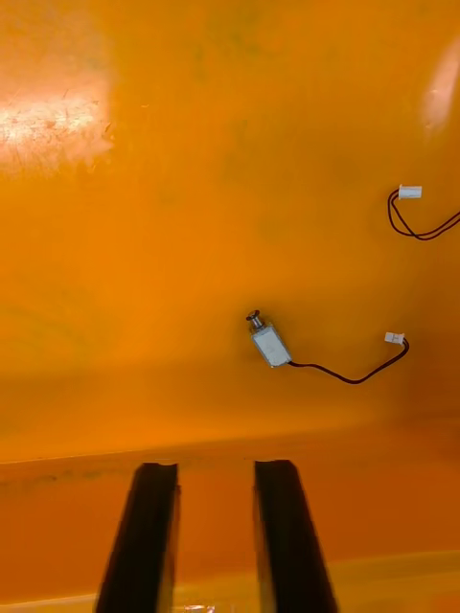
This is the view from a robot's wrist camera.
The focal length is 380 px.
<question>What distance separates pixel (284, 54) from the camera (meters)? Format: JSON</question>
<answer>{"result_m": 0.132}</answer>
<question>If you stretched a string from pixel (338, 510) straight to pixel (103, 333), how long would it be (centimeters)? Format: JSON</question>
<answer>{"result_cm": 13.3}</answer>
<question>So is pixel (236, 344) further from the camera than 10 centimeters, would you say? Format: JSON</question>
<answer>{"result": true}</answer>
